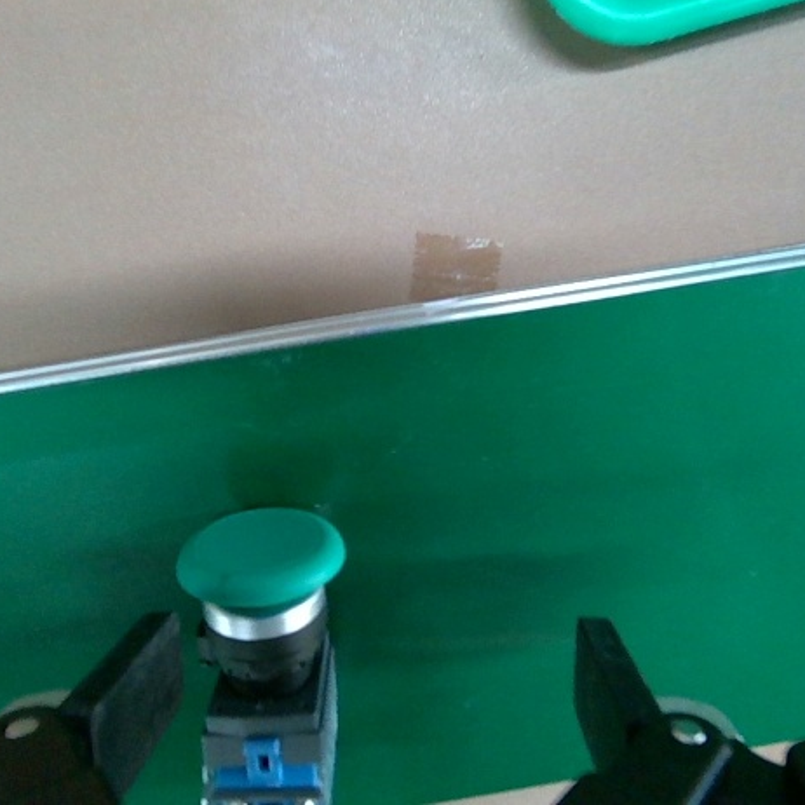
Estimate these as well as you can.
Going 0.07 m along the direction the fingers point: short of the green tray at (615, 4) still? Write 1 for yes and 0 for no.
0
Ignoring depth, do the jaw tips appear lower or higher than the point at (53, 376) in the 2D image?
Lower.
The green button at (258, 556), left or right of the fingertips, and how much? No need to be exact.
3 cm to the left.
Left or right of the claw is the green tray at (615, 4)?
Right.
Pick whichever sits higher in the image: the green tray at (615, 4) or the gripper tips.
The green tray at (615, 4).
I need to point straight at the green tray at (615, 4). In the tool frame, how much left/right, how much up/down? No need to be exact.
6 cm to the right, then 16 cm up.
